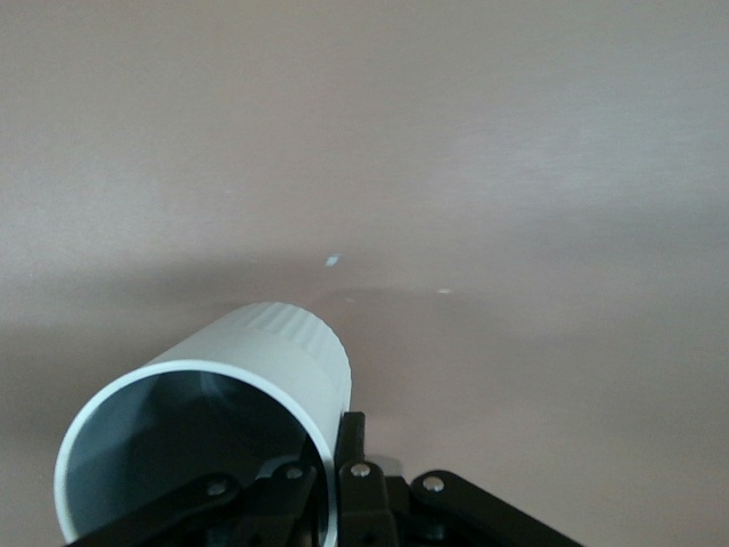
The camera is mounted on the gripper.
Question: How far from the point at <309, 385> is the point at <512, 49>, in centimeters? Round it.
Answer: 22 centimeters

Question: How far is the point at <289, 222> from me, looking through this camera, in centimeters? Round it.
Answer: 27 centimeters

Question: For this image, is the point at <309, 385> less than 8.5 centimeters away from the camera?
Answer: No

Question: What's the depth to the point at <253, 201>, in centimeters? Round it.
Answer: 27 centimeters

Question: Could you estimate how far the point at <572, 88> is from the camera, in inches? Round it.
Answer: 10 inches

